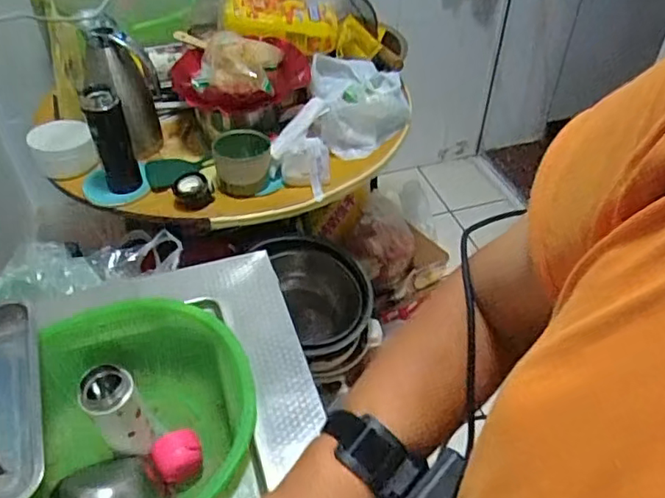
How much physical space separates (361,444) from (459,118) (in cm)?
171.0

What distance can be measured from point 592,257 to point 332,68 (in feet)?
2.915

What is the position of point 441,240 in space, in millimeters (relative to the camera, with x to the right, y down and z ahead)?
(362, -29, 1957)

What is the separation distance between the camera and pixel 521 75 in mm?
1931

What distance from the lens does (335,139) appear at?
1098 mm

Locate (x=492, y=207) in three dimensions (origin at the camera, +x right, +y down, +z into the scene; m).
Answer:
(0.541, -0.142, 1.981)

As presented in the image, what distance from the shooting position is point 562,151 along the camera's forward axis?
1.116ft

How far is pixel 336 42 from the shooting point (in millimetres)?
1193

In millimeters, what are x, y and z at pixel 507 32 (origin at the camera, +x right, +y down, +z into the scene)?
(539, -665, 1799)

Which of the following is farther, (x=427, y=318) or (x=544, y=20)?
(x=544, y=20)

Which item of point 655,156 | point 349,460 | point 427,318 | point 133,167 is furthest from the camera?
point 133,167

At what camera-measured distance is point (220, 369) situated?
2.839ft

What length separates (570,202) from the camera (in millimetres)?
326

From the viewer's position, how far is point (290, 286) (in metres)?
1.424

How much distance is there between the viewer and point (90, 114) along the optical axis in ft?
3.083

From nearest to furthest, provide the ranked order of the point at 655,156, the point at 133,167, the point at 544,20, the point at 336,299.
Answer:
1. the point at 655,156
2. the point at 133,167
3. the point at 336,299
4. the point at 544,20

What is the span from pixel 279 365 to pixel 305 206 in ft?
1.084

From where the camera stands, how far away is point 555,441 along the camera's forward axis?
0.892ft

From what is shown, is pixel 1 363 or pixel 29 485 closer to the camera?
pixel 29 485

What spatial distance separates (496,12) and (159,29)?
1011mm

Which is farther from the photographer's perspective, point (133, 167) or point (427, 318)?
point (133, 167)

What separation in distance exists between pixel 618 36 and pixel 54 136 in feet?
5.854

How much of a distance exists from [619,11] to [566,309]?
77.01 inches
